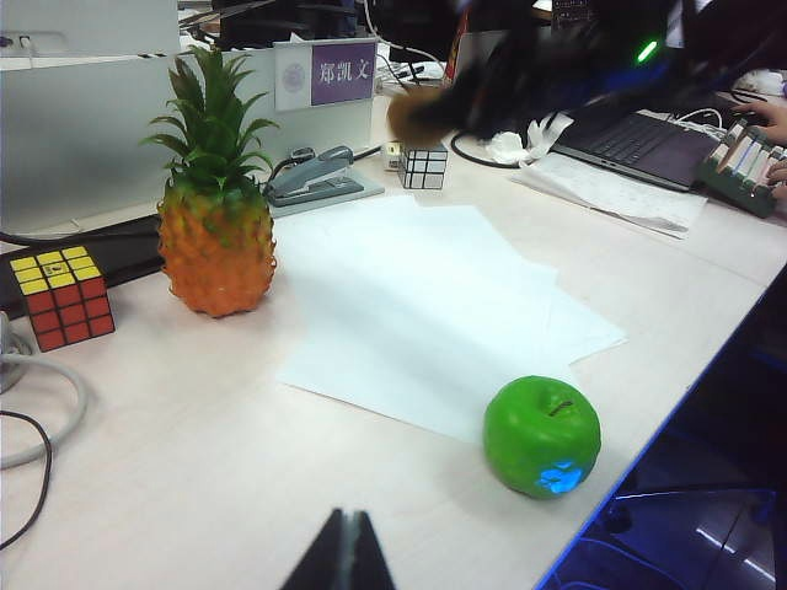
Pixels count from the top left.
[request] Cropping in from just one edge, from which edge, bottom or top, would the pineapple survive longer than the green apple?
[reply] bottom
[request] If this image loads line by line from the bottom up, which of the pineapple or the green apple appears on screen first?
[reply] the green apple
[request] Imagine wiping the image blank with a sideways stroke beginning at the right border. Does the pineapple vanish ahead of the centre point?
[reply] no
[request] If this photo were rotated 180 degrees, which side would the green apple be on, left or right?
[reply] left
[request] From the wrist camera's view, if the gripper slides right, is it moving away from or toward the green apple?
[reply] toward
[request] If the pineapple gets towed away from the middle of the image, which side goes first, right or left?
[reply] left
